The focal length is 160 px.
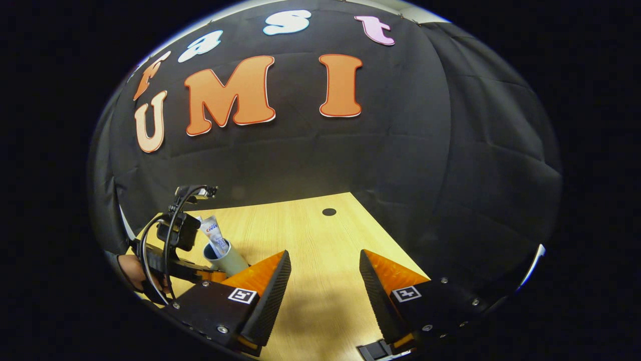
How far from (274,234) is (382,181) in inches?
21.53

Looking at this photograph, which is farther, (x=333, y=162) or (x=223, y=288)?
(x=333, y=162)

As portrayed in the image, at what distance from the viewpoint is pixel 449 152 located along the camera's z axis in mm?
502

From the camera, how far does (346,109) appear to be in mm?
548

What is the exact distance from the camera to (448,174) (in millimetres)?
536

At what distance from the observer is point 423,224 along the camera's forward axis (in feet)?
2.263

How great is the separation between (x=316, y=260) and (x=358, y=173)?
1.514ft

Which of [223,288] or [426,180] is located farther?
[426,180]

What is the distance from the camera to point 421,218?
68.7 centimetres

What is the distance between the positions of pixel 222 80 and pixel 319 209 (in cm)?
70.2

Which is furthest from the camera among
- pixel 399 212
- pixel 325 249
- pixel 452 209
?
pixel 399 212

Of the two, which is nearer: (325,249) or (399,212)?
(325,249)

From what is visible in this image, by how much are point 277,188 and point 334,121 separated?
384 millimetres

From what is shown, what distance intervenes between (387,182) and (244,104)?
0.731 metres

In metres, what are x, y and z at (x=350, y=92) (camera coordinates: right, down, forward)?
(0.111, -0.400, 0.514)

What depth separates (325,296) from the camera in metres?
0.272

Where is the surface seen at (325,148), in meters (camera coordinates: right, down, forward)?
(0.018, -0.161, 0.615)

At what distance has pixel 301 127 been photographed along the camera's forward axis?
1.830ft

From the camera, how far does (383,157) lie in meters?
0.672

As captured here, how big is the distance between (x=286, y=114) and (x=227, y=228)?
0.534 m

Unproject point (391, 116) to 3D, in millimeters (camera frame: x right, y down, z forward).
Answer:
(301, -328, 582)

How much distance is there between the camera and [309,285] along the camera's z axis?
30.5cm

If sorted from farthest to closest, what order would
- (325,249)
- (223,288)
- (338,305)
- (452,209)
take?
(452,209) → (325,249) → (338,305) → (223,288)
